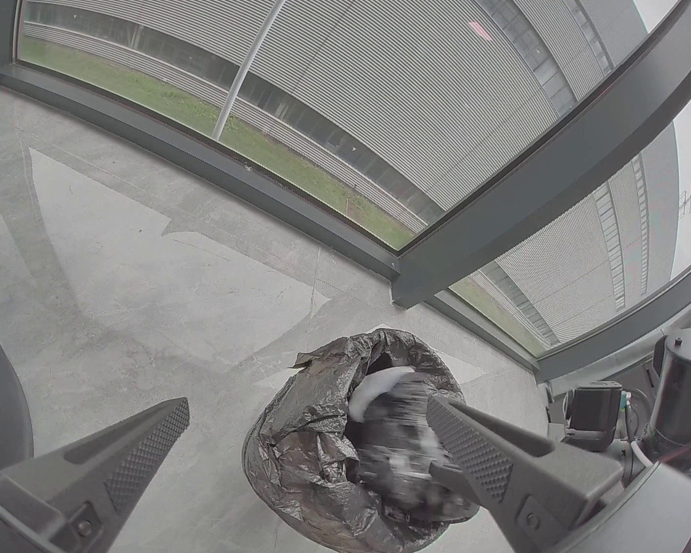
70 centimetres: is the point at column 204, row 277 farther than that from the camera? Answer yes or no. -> No.
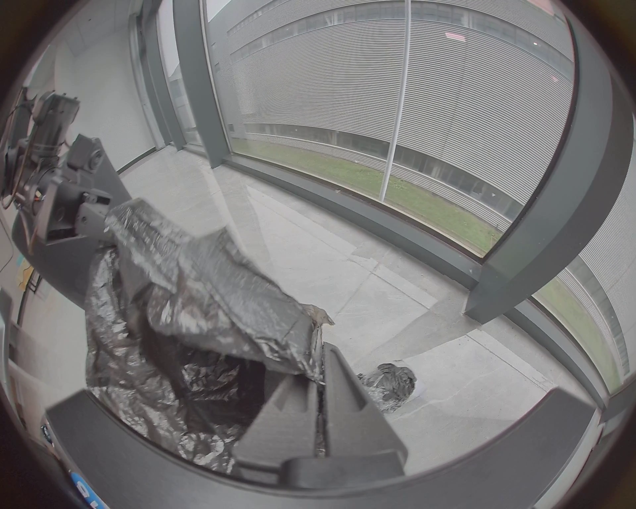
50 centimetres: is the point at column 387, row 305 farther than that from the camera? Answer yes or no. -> No.
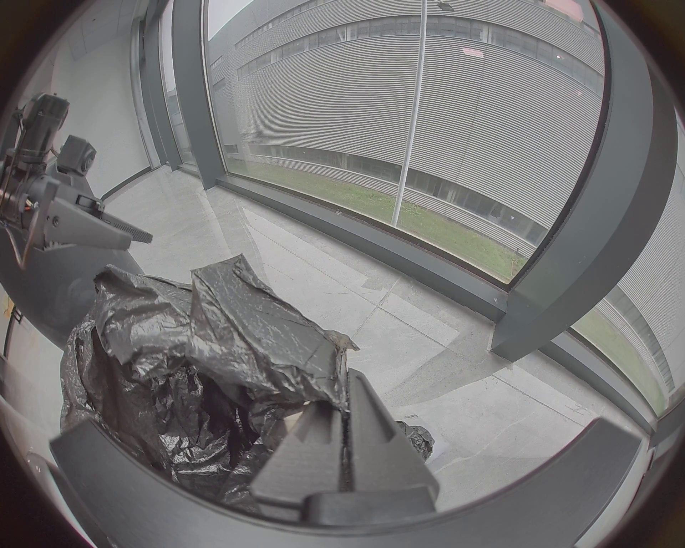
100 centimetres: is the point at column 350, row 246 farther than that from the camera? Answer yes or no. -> No.
